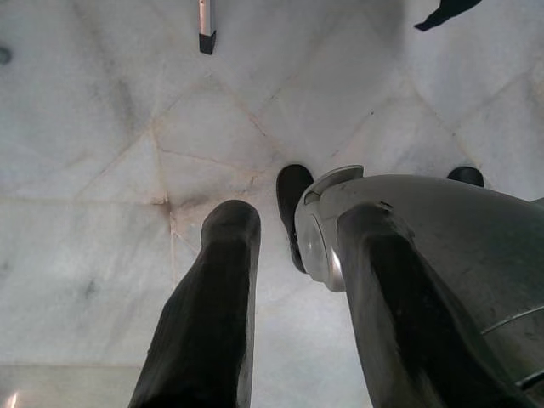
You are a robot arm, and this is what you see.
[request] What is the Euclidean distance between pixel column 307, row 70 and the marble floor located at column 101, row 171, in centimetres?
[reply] 39.0
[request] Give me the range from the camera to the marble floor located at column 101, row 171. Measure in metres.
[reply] 0.589
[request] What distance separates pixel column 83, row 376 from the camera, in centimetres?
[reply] 63.4
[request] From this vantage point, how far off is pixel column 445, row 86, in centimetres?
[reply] 58.9
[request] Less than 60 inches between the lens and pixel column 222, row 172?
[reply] yes
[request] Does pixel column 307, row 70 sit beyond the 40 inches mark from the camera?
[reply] no
